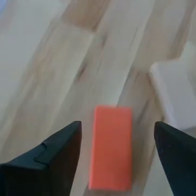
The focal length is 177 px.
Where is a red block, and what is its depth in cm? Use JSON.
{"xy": [112, 147], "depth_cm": 13.1}
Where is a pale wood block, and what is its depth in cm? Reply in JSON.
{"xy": [177, 95], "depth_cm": 15.6}
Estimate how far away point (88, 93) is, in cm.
15.4
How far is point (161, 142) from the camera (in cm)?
9.7
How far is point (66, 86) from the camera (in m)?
0.154
